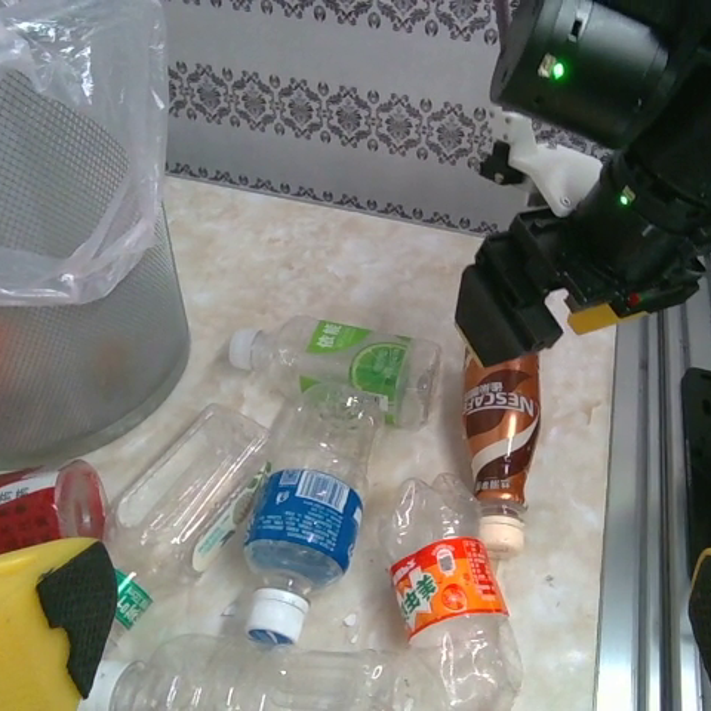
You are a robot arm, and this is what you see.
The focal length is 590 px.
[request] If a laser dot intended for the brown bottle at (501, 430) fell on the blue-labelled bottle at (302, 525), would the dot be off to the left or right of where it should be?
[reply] left
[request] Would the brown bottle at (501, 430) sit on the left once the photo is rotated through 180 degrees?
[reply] yes
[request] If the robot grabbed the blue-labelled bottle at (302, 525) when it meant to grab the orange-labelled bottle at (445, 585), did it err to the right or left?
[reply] left
